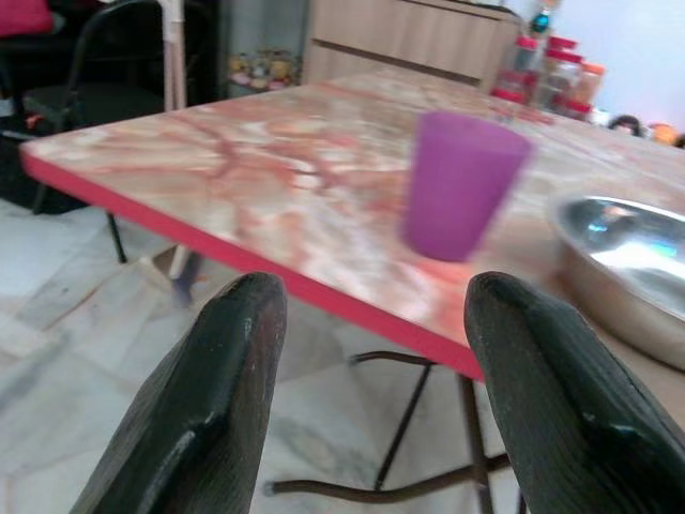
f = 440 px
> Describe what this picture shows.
Two dark gripper fingers point towards a marble-patterned table holding a purple cup, a metal bowl and some jars with red lids, with a chair and a wooden cabinet in the background.
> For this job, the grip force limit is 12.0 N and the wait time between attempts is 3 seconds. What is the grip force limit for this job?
The grip force limit is 12.0 N.
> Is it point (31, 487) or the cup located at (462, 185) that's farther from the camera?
point (31, 487)
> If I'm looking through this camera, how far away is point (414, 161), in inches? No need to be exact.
11
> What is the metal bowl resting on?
The metal bowl is resting on the table.
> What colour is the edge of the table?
The edge of the table is a pinkish red.
